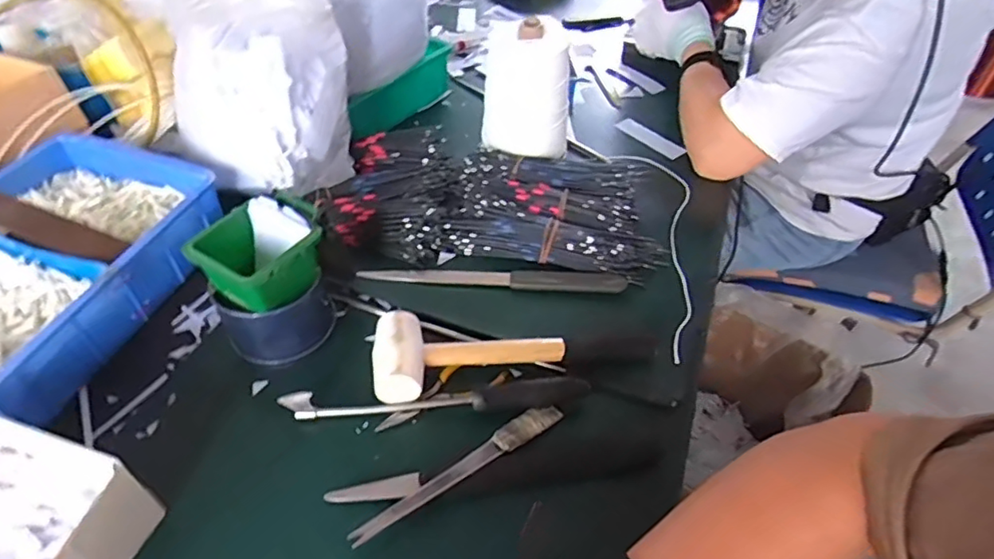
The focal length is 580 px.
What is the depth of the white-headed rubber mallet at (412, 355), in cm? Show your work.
Edge pixels: (375, 327), (561, 360)
Physical size ≈ 17.3 cm
Size in the image = √((561 − 375)² + (360 − 327)²) = 189 px
Depth = focal length × physical size ÷ size in the image = 580 × 17.3 ÷ 189 = 53.1 cm
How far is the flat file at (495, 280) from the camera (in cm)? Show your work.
Edge pixels: (356, 274), (629, 283)
Physical size ≈ 29.2 cm
Size in the image = √((629 − 356)² + (283 − 274)²) = 273 px
Depth = focal length × physical size ÷ size in the image = 580 × 29.2 ÷ 273 = 62.0 cm
